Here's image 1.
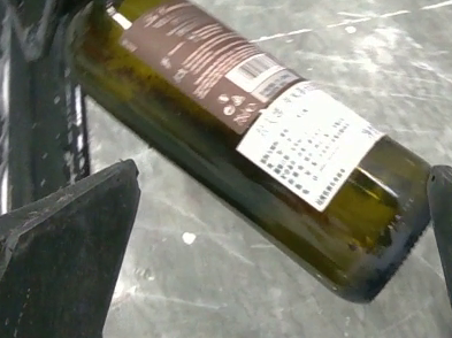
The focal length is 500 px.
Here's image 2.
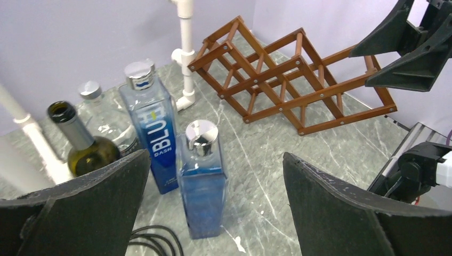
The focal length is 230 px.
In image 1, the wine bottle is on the right.
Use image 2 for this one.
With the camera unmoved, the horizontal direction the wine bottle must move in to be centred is right.
